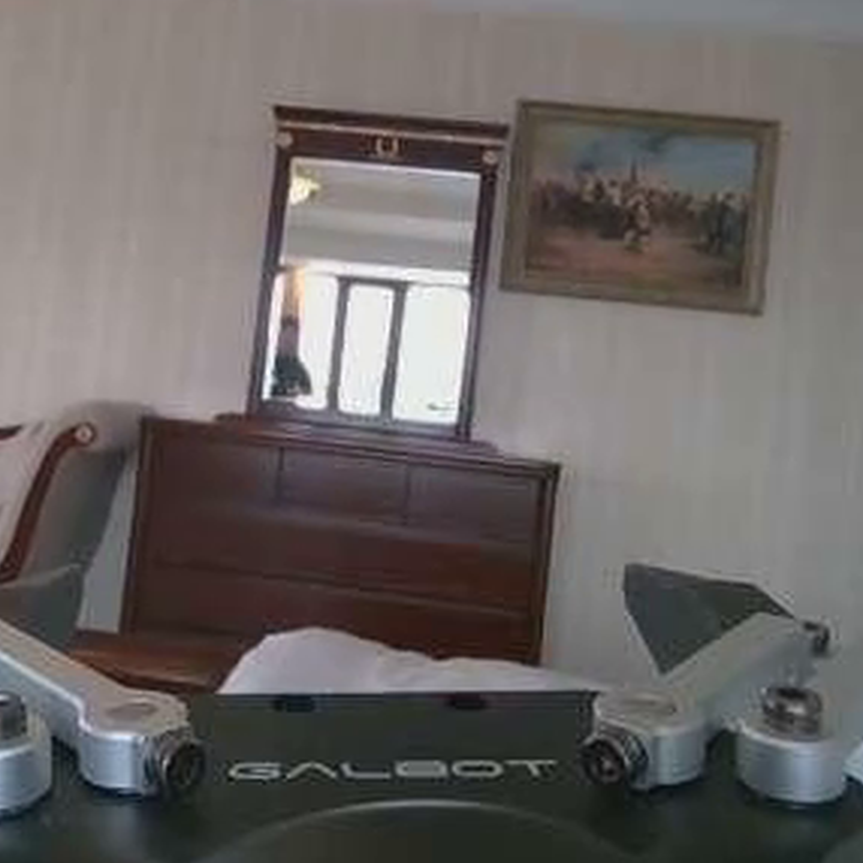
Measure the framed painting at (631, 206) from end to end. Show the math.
Physical span: about 76.8 cm
Endpoints: (511, 196), (767, 218)
Apparent span = sqrt((767 - 511)^2 + (218 - 196)^2) = 257 px
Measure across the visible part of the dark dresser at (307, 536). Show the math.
Physical span: about 111.0 cm
Endpoints: (135, 521), (546, 558)
Apparent span = sqrt((546 - 135)^2 + (558 - 521)^2) = 413 px
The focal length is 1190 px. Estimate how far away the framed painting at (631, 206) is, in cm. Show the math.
Depth = focal length * physical span / apparent span = 1190 * 76.8 / 257 = 355.6 cm
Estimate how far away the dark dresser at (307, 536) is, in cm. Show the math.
Depth = focal length * physical span / apparent span = 1190 * 111.0 / 413 = 319.8 cm
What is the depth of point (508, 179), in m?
3.669
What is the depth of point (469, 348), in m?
3.607
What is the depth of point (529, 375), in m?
3.625
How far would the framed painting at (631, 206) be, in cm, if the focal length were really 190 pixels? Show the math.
Depth = focal length * physical span / apparent span = 190 * 76.8 / 257 = 56.8 cm
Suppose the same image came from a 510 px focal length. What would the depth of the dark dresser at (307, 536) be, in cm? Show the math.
Depth = focal length * physical span / apparent span = 510 * 111.0 / 413 = 137.1 cm
